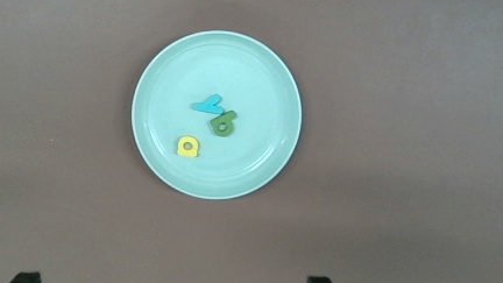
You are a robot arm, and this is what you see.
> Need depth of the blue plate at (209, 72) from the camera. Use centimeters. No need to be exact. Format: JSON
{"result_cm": 54}
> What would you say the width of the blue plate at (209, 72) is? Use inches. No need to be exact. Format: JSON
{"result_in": 8}
